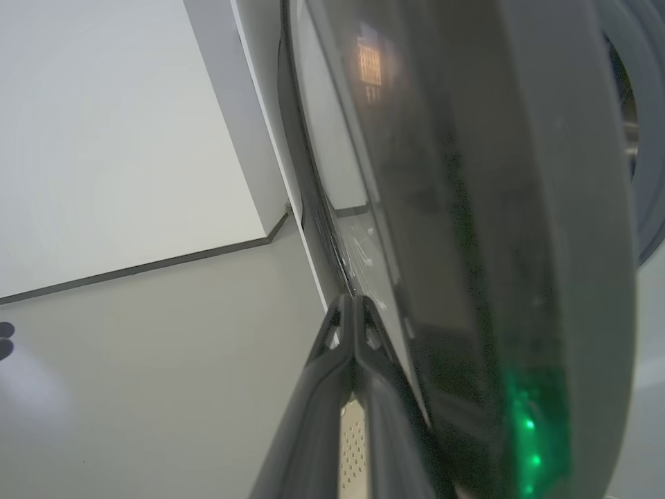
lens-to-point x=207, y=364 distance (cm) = 86.2
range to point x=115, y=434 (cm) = 72.8
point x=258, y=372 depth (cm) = 78.2
